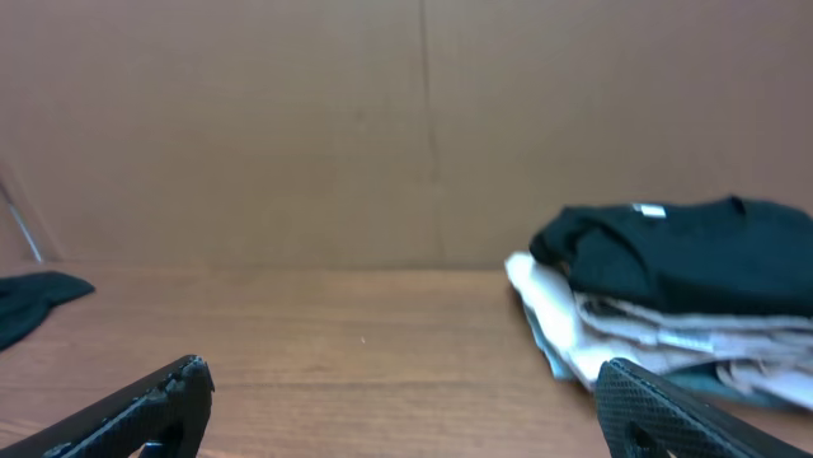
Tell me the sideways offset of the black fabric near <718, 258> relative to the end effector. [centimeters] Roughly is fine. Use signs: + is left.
-25
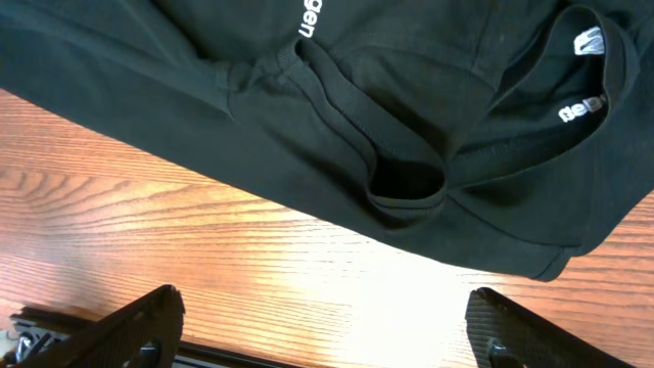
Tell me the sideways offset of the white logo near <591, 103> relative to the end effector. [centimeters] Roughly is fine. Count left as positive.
-15
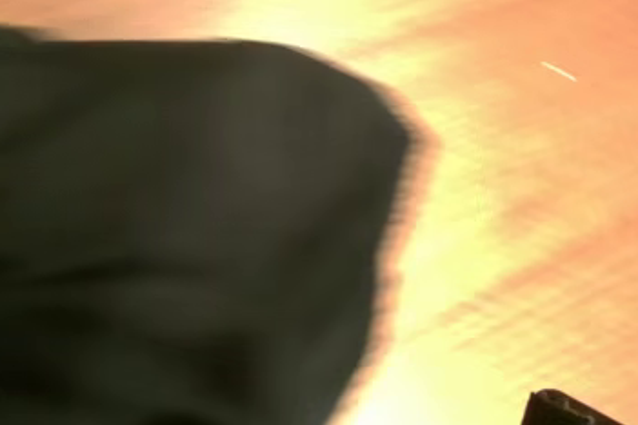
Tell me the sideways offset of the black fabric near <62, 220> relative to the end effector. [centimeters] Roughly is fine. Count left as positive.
8
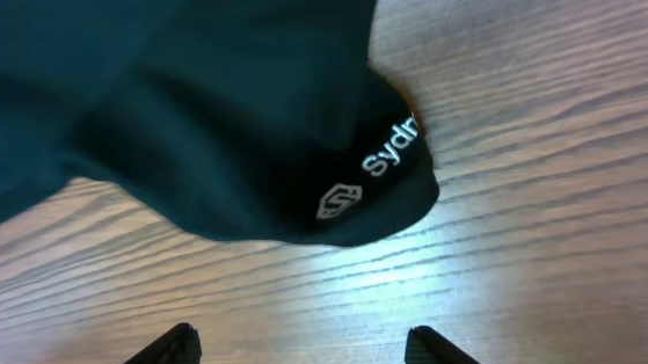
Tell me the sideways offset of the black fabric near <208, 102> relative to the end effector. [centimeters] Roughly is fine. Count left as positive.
4
